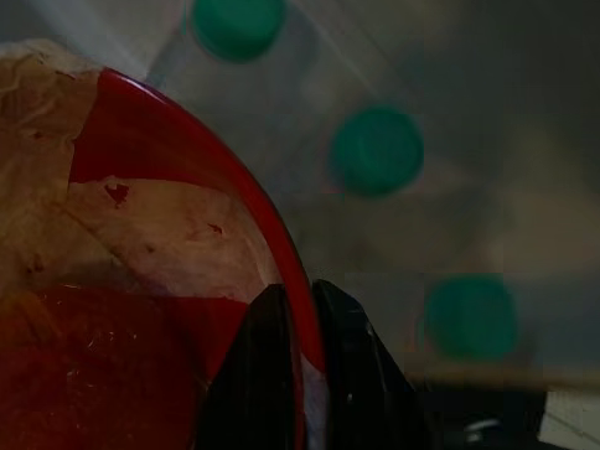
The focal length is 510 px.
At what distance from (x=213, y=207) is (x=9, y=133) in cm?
4.9

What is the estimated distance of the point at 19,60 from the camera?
8.9 centimetres

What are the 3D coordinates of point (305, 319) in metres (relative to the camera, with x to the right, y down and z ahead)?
(0.001, 0.015, 0.080)

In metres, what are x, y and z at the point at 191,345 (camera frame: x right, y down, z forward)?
(-0.031, 0.035, 0.143)

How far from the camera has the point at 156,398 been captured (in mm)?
127

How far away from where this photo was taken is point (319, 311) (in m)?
0.082

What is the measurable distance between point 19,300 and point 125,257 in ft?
0.099

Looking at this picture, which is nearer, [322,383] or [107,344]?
[322,383]

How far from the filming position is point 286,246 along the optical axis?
8.5 cm

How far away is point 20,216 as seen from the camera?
0.444 ft

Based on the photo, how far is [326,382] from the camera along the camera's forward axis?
0.247ft

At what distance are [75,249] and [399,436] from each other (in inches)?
4.33

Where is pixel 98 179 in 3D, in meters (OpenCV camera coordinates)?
(-0.053, -0.012, 0.132)

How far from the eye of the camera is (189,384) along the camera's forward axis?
13.6 centimetres

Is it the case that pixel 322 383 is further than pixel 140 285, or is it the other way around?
pixel 140 285

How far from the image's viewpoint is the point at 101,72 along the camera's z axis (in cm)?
8.9

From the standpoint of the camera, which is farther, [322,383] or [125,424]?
[125,424]

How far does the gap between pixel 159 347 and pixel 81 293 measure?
0.025m

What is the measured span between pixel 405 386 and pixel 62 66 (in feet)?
0.265

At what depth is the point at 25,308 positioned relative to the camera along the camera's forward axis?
12.6 cm
